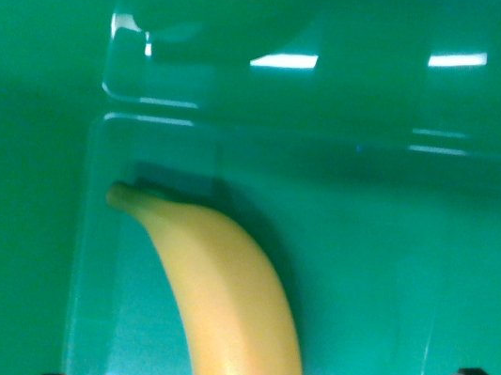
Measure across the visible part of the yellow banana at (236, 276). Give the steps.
True size ~ 3.6 cm
Opposite edges: (177, 304), (269, 262)
Apparent size = sqrt((269 - 177)**2 + (304 - 262)**2) = 101 px
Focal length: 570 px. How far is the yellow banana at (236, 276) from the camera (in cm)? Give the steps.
Distance = focal length * true size / apparent size = 570 * 3.6 / 101 = 20.3 cm
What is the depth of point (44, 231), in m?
0.205
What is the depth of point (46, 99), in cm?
19.4
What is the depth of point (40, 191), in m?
0.200
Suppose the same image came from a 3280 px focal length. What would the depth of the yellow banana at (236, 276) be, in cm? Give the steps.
Distance = focal length * true size / apparent size = 3280 * 3.6 / 101 = 116.9 cm
